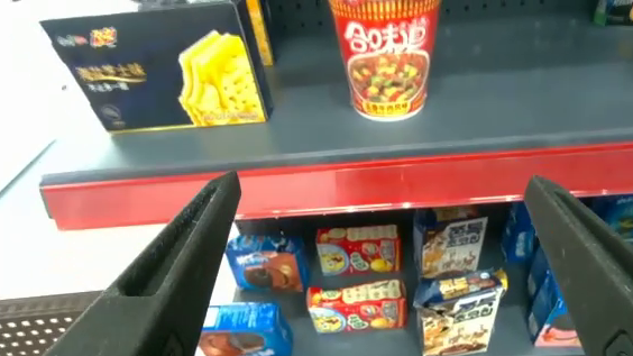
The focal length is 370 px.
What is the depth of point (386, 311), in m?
0.564
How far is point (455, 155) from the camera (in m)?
0.282
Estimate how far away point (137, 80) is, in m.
0.308
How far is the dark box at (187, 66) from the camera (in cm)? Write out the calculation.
Actual span: about 15.8 cm
Edges: (75, 79), (259, 59)
Span in the image = sqrt((259 - 75)^2 + (79 - 59)^2) = 185 px
Distance from the camera = focal length * actual span / span in the image = 370 * 15.8 / 185 = 31.6 cm
